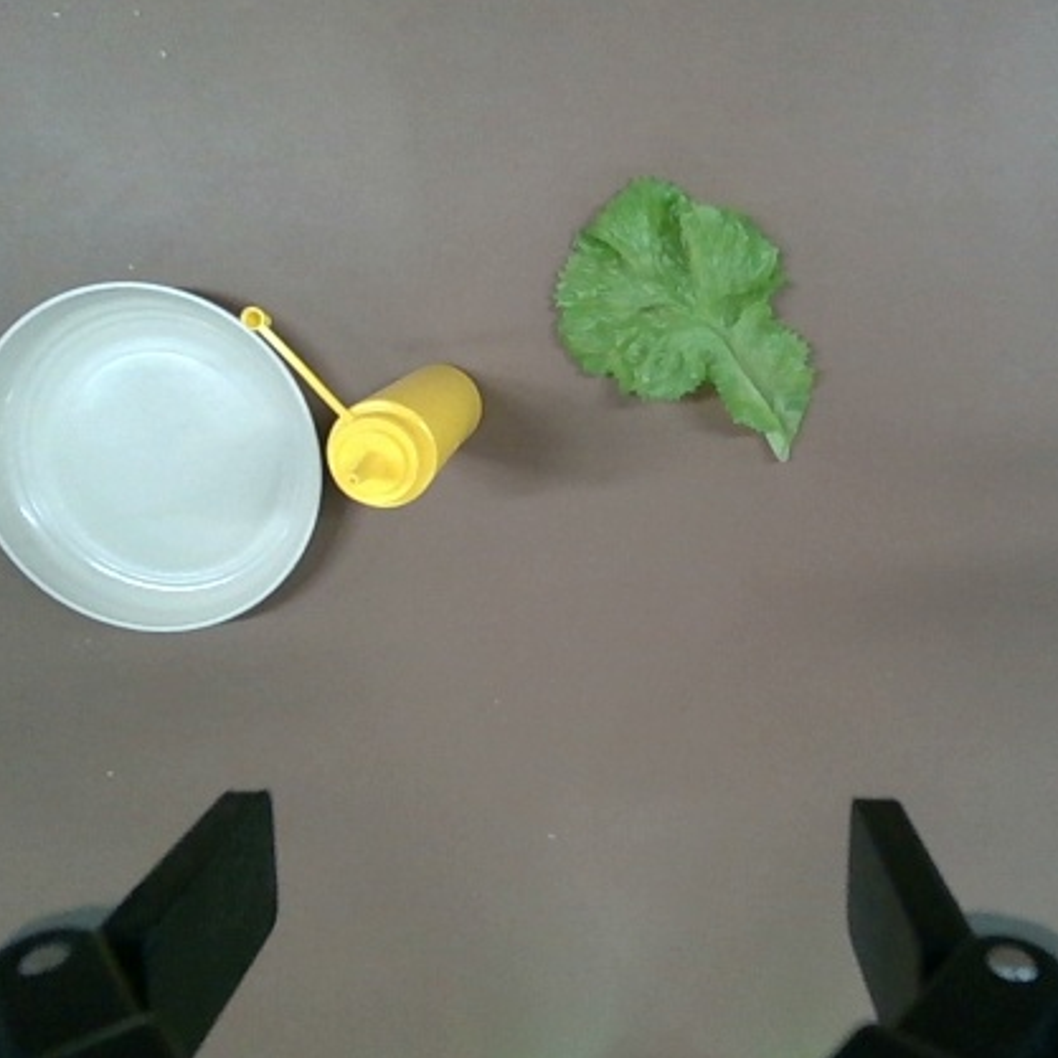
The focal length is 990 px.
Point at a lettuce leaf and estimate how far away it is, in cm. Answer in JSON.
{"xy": [671, 280], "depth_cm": 53.2}
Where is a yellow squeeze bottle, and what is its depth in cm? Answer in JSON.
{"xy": [394, 440], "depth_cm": 40.7}
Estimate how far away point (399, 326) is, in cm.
54.6
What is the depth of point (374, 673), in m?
0.587
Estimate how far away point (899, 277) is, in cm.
53.8
